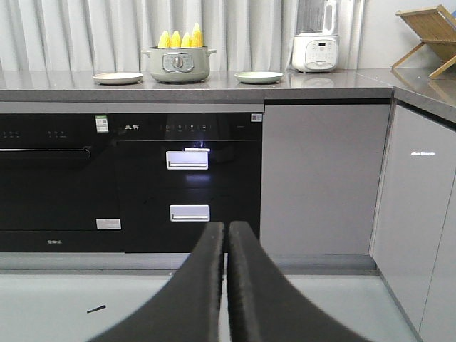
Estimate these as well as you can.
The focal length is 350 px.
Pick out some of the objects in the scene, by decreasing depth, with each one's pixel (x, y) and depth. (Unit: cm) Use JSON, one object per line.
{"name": "white kitchen appliance", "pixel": [313, 50], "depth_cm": 163.4}
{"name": "yellow corn cob", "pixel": [186, 40], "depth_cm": 150.9}
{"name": "yellow corn cob", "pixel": [175, 42], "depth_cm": 150.6}
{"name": "yellow corn cob", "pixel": [164, 41], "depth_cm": 147.2}
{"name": "yellow corn cob", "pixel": [197, 40], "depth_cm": 145.7}
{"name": "white plate", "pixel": [112, 78], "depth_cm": 136.1}
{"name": "white plate", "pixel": [272, 78], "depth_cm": 135.8}
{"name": "gray cooking pot", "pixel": [167, 65], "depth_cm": 135.6}

